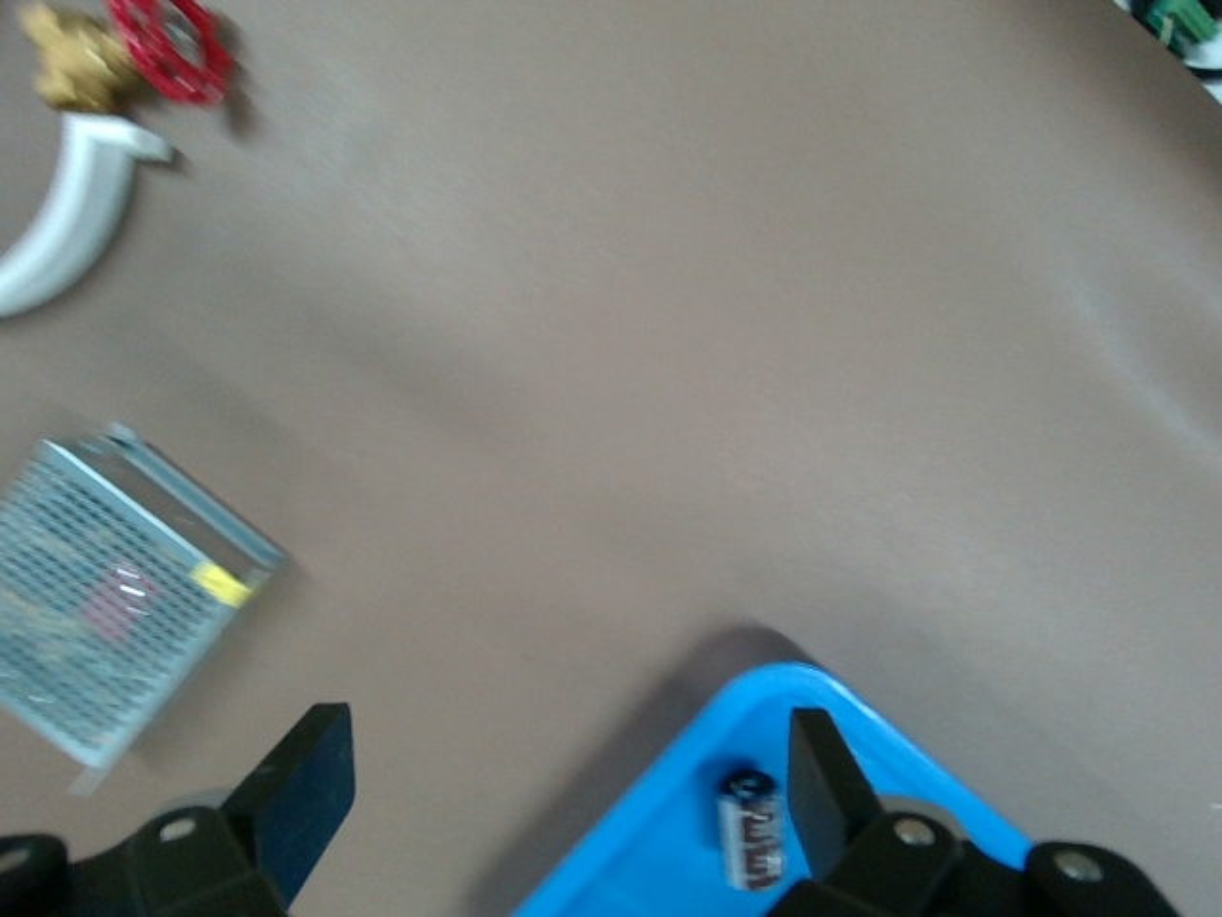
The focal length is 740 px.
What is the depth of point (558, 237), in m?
0.331
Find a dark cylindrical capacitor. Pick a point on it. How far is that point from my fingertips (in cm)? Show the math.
Where the fingertips would meet: pixel (570, 746), depth ≈ 16.4 cm
Dark cylindrical capacitor: pixel (749, 797), depth ≈ 34.3 cm
Ahead = object depth − fingertip depth = 34.3 − 16.4 = 17.9 cm
Right of the fingertips ≈ 7.2 cm
Down from the fingertips ≈ 9.2 cm
Straight-line distance = √(ahead² + right² + down²) = √(17.9² + 7.2² + 9.2²) = 21.4 cm
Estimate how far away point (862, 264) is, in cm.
33.5
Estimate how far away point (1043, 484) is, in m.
0.351
